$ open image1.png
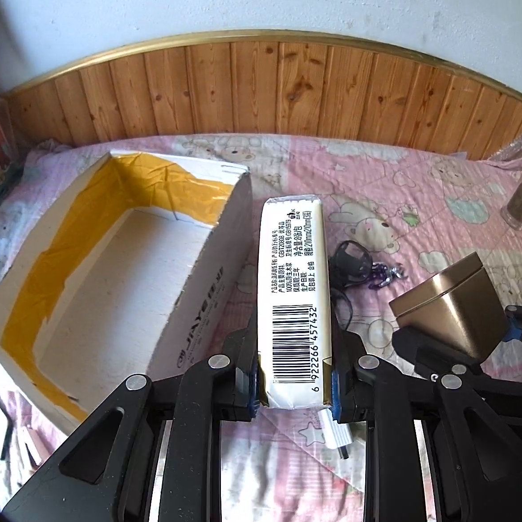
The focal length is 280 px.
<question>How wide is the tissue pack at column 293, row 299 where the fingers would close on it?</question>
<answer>2.4 centimeters</answer>
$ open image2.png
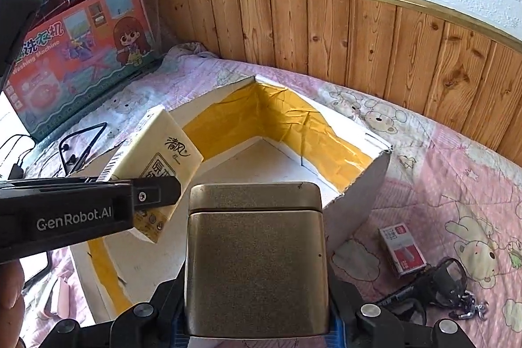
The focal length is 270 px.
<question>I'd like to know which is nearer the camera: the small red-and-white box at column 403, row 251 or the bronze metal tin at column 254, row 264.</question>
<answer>the bronze metal tin</answer>
